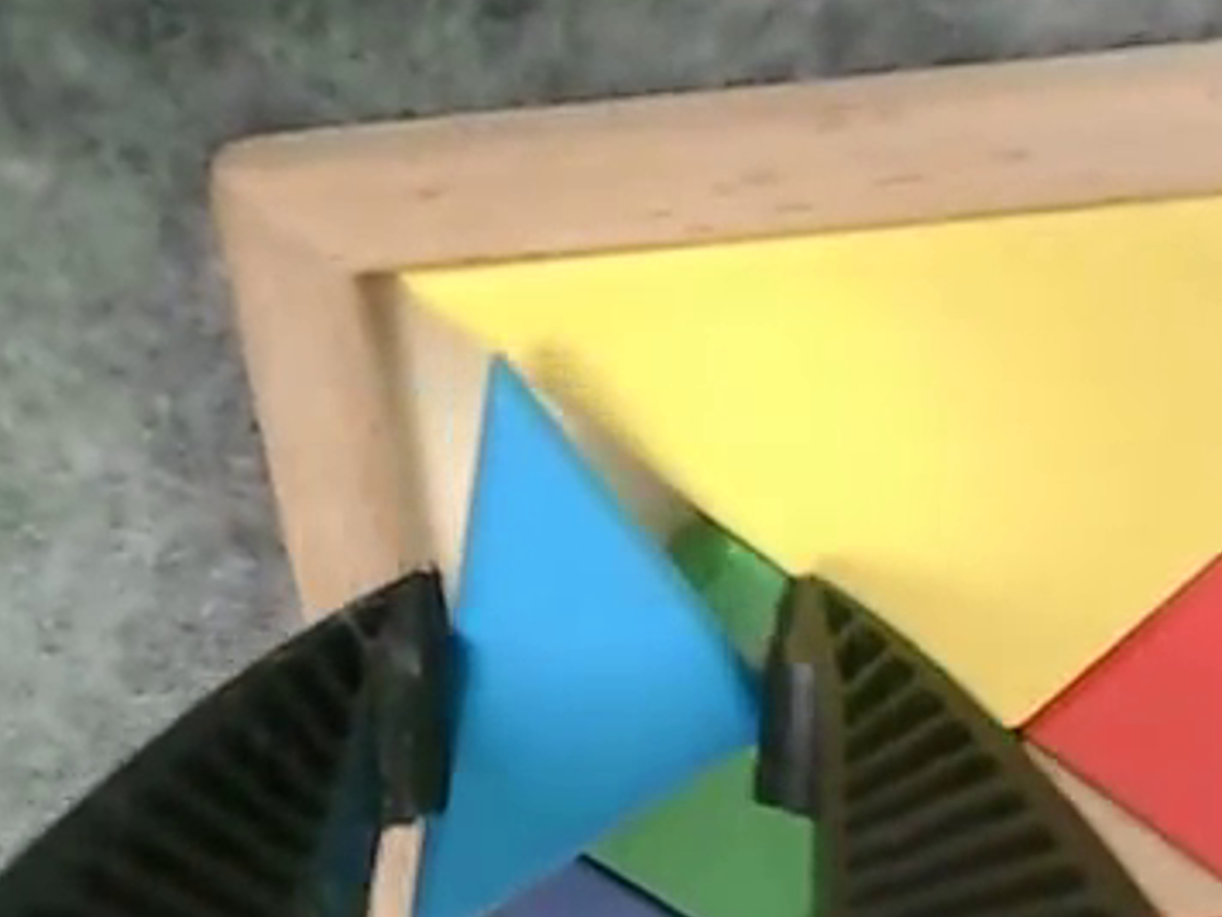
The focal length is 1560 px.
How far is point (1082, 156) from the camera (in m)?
0.120
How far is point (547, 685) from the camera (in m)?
0.122
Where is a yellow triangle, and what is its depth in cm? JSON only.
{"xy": [1010, 424], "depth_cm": 12.9}
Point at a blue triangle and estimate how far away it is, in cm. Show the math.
Pixel: (605, 681)
Opposite edges: (461, 656), (754, 697)
Apparent size = sqrt((754 - 461)^2 + (697 - 656)^2) = 296 px
Physical size: about 2.3 cm
Depth = focal length * physical size / apparent size = 1560 * 2.3 / 296 = 12.1 cm
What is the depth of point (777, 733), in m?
0.115
